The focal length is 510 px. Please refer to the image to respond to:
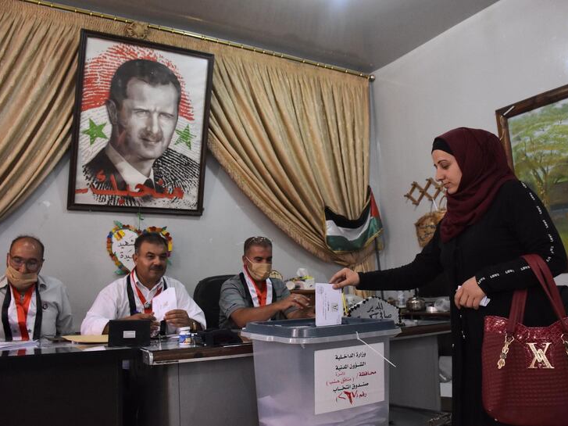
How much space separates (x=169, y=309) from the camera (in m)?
2.21

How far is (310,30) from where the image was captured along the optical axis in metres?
4.48

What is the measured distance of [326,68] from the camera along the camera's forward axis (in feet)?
16.4

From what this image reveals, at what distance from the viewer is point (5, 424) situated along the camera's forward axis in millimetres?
1691

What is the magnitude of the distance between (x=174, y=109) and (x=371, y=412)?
2990mm

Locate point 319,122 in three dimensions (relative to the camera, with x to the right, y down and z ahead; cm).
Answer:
(34, -86, 481)

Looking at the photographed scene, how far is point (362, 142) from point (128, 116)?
7.51 feet

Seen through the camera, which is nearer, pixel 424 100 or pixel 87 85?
pixel 87 85

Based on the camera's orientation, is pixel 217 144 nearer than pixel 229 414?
No

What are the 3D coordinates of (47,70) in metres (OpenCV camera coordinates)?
(-1.69, -1.02, 3.63)

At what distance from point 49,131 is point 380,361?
2.95 metres

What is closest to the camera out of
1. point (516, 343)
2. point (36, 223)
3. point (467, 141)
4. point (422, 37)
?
point (516, 343)

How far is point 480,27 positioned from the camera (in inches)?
165

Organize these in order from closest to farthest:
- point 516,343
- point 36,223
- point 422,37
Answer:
point 516,343 → point 36,223 → point 422,37

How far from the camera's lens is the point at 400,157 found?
496 cm

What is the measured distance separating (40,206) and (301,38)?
263cm

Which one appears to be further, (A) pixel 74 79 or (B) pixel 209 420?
(A) pixel 74 79

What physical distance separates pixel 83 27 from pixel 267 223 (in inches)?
84.2

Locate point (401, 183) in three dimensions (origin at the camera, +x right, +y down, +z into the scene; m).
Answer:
(1.15, -0.29, 4.94)

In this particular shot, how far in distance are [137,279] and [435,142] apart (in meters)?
1.99

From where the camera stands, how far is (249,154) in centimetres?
431

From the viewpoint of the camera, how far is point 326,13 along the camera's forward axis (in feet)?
13.7

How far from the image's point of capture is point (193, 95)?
4122mm
